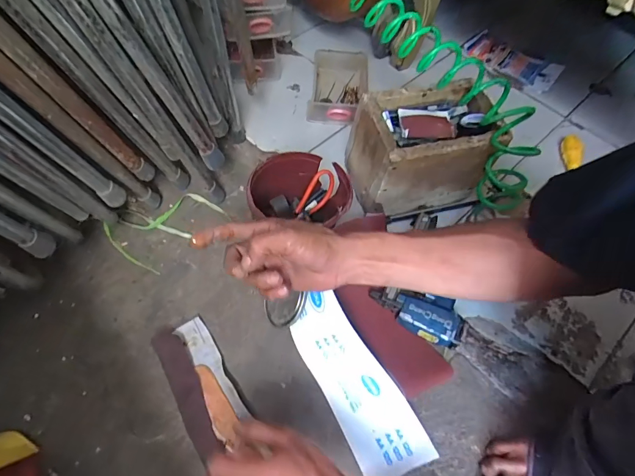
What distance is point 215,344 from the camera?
553 millimetres

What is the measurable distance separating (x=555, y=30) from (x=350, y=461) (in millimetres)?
1089

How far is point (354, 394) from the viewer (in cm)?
53.5

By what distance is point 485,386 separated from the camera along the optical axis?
23.21 inches

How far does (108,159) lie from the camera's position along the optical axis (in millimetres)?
507

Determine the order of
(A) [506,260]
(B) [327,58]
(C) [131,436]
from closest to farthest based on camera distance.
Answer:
1. (A) [506,260]
2. (C) [131,436]
3. (B) [327,58]

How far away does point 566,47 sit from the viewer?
988 mm

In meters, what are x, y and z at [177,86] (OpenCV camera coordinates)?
(-0.198, -0.213, 0.508)

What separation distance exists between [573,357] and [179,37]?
0.734 m

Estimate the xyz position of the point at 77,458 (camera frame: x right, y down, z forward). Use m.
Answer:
(-0.313, 0.289, 0.457)

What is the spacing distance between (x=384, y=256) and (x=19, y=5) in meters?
0.423

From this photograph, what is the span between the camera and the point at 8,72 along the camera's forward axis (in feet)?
1.111

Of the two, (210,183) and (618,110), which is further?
(618,110)

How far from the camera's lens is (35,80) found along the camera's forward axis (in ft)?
1.199

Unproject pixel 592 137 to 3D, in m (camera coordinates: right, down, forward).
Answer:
(0.574, -0.213, 0.859)

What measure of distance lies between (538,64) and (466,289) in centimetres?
81.2

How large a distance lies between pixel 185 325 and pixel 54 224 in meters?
0.237

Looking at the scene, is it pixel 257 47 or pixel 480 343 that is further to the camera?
pixel 257 47

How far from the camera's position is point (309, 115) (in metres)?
0.779

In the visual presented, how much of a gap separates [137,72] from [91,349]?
15.57 inches

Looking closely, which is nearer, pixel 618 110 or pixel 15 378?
pixel 15 378

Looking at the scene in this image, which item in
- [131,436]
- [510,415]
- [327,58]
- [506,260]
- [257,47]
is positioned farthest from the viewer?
[327,58]

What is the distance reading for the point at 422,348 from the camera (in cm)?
59.7
